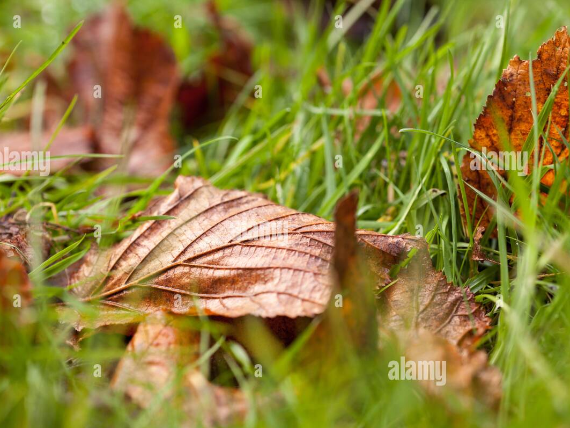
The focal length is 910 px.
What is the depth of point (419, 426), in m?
0.207
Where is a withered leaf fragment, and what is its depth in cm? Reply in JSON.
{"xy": [257, 267], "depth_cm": 24.1}
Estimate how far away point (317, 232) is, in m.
0.245
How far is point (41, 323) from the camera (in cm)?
22.1
